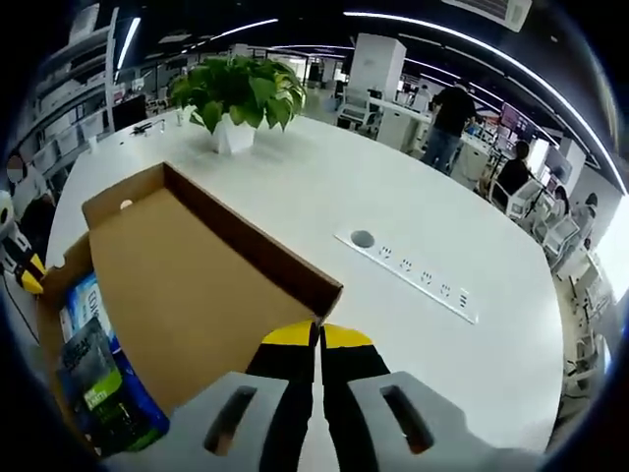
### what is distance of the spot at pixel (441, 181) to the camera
approximately 62.1 cm

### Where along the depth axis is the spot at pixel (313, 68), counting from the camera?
approximately 453.2 cm

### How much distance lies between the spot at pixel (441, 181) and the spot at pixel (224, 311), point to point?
approximately 74.5 cm

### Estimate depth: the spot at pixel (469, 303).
approximately 26.9 cm

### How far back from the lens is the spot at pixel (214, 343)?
approximately 13.3 cm

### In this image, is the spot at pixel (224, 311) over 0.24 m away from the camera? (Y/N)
N

